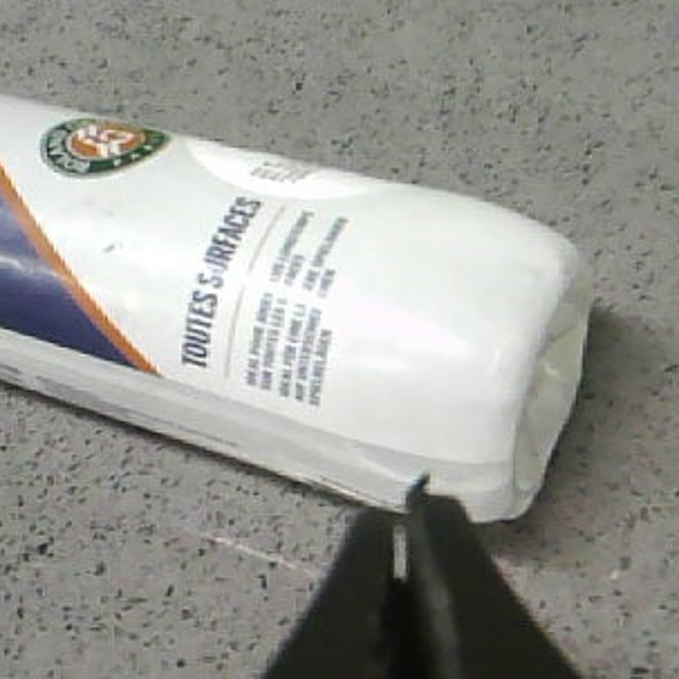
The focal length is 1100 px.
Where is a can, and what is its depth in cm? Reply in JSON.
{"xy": [346, 332], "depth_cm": 22.3}
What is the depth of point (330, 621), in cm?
8.8
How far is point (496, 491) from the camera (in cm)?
22.6
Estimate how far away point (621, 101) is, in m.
0.340
